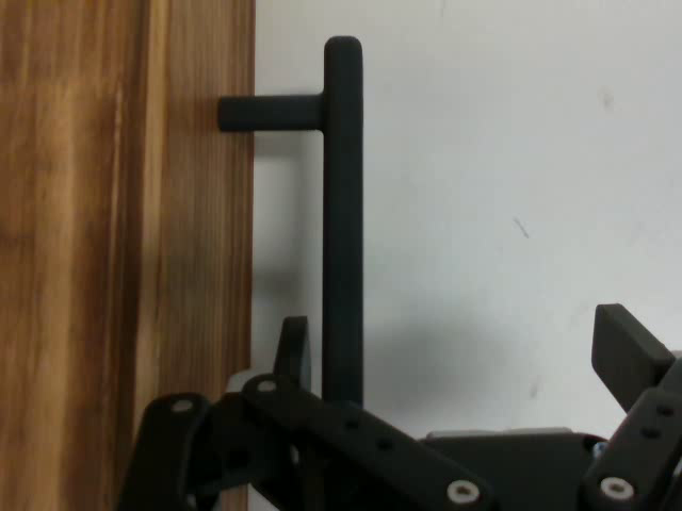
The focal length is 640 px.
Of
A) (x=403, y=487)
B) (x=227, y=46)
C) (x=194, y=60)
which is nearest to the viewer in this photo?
(x=403, y=487)

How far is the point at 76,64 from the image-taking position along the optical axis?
0.596ft

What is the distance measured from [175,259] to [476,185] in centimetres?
15.2

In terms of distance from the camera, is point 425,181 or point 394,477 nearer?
point 394,477

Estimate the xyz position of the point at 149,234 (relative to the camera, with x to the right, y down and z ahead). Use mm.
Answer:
(-55, -6, 184)

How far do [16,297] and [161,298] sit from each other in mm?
37

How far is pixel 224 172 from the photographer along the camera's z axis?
25.4 cm

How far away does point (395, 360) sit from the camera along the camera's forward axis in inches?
11.39

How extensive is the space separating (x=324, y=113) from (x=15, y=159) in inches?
4.20

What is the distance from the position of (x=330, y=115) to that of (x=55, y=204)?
103mm

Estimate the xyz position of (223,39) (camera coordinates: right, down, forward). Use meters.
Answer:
(-0.047, -0.086, 0.258)

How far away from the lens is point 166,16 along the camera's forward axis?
0.20m

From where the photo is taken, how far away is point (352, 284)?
0.758 feet

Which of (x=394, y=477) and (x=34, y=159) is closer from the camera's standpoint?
(x=394, y=477)

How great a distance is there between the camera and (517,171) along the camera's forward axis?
0.963 ft

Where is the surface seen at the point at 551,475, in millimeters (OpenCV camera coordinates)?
(34, 36, 106)

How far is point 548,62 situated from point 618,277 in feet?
0.34

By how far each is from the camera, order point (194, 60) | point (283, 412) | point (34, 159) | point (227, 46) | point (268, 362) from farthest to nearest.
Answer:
point (268, 362) → point (227, 46) → point (194, 60) → point (34, 159) → point (283, 412)

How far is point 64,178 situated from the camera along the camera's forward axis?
177 mm

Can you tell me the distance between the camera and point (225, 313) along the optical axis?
9.91 inches

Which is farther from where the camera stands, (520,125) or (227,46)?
(520,125)

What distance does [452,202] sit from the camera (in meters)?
0.29

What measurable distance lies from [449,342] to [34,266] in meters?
0.18
